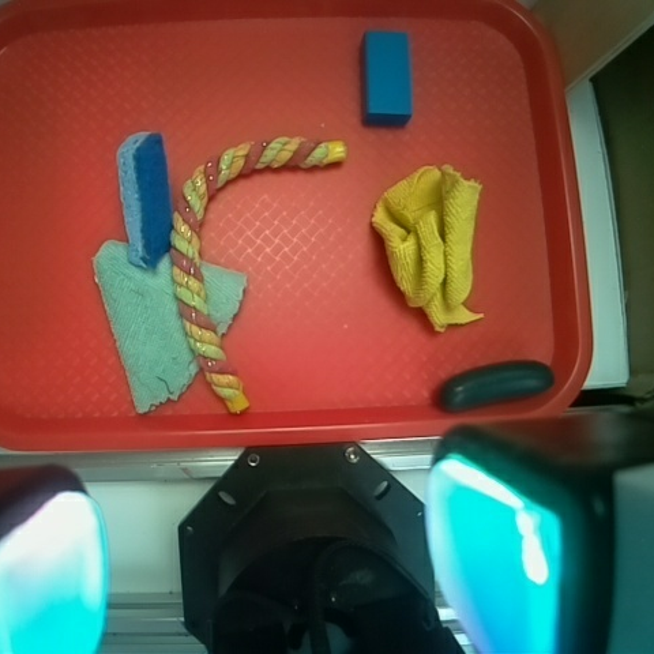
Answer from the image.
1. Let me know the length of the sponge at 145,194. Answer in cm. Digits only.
7.6
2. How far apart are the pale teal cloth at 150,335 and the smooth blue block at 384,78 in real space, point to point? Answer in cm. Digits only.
22.4
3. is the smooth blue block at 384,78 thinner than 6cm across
Yep.
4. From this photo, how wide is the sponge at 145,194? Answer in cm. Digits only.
2.9
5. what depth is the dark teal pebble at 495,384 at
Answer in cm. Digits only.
27.1
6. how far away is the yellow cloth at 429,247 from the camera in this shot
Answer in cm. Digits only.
24.3
